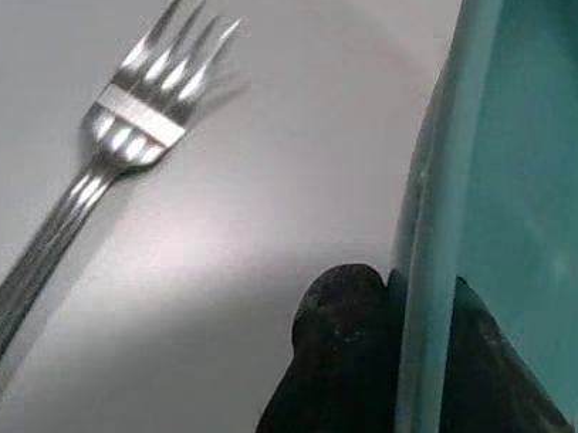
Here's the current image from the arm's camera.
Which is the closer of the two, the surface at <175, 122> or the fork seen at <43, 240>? The nearer to the camera, of the surface at <175, 122> and the fork seen at <43, 240>, is the fork seen at <43, 240>.
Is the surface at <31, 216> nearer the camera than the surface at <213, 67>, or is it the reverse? Comparing the surface at <31, 216> with the surface at <213, 67>, the nearer to the camera is the surface at <31, 216>.
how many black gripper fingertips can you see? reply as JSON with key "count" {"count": 2}
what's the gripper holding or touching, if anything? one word Container
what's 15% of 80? It's 12
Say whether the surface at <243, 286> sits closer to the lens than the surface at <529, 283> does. nope
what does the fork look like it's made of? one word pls Metal
